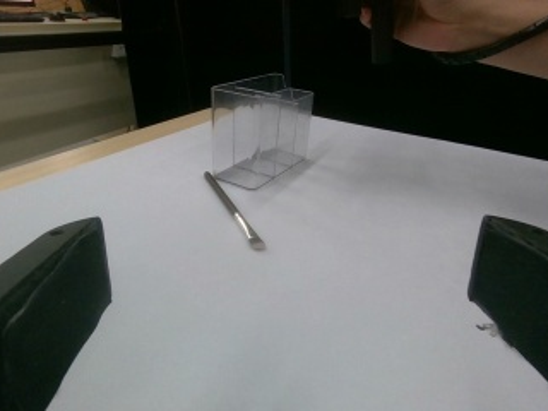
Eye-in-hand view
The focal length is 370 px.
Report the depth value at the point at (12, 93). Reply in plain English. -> The point at (12, 93) sits about 131.4 centimeters away.
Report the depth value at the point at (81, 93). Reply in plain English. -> The point at (81, 93) sits about 155.5 centimeters away.
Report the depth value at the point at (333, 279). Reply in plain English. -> The point at (333, 279) sits about 28.2 centimeters away.
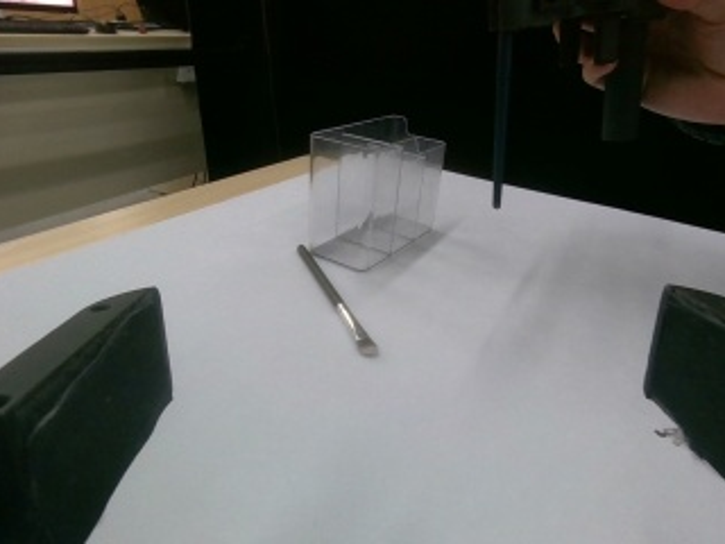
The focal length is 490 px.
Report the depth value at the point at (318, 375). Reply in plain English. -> The point at (318, 375) sits about 28.4 centimeters away.
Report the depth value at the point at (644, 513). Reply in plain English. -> The point at (644, 513) sits about 21.8 centimeters away.
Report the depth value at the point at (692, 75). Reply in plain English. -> The point at (692, 75) sits about 32.5 centimeters away.
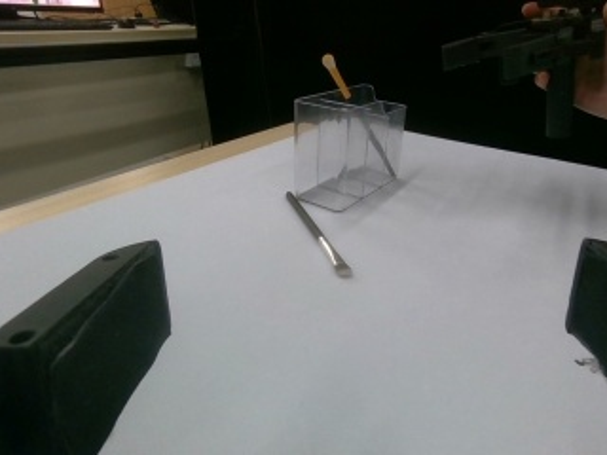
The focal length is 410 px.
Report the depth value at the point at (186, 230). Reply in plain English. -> The point at (186, 230) sits about 37.2 centimeters away.
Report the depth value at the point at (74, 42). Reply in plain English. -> The point at (74, 42) sits about 108.7 centimeters away.
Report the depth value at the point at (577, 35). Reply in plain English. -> The point at (577, 35) sits about 31.9 centimeters away.
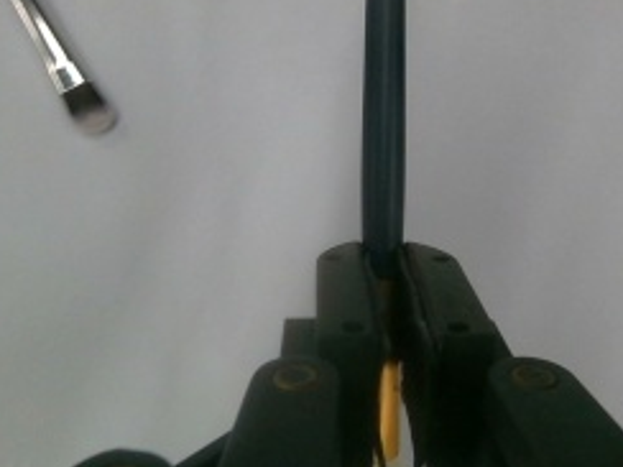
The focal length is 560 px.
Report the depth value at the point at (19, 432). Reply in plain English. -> The point at (19, 432) sits about 15.9 centimeters away.
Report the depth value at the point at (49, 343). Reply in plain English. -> The point at (49, 343) sits about 16.2 centimeters away.
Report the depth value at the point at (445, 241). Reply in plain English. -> The point at (445, 241) sits about 17.9 centimeters away.
